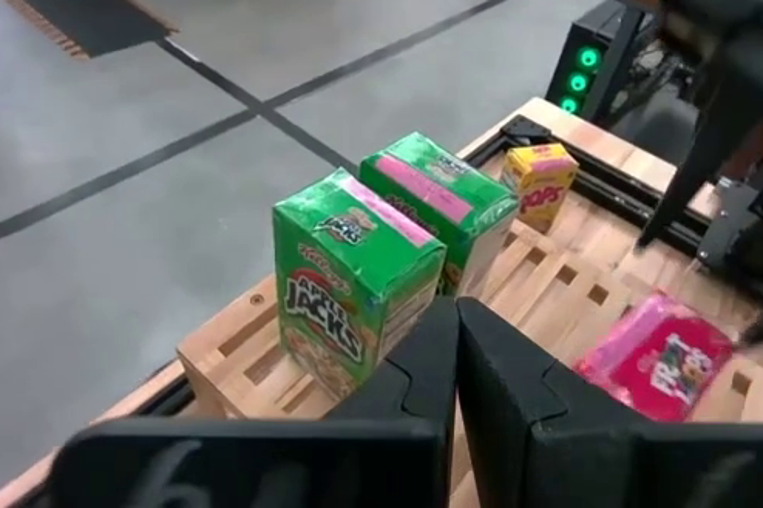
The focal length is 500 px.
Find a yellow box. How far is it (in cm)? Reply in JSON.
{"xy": [538, 196], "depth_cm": 58.4}
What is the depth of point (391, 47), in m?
2.72
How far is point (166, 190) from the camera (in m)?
1.79
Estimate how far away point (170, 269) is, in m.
1.56
